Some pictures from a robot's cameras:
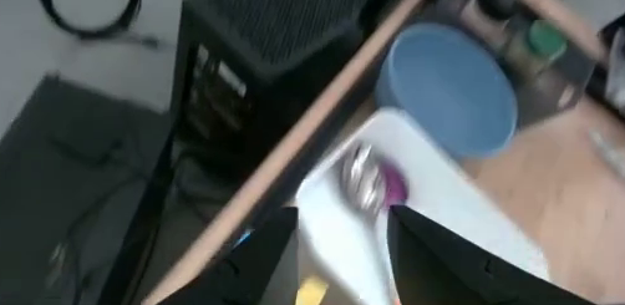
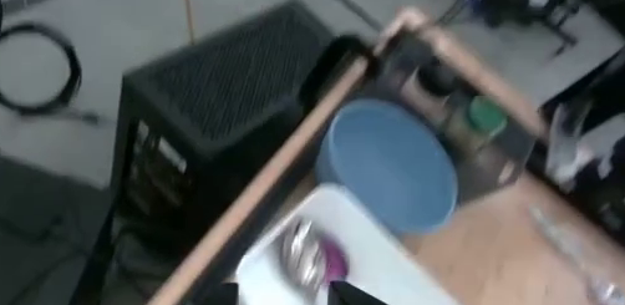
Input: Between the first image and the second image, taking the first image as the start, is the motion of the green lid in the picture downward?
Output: yes
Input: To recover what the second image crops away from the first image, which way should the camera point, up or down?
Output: down
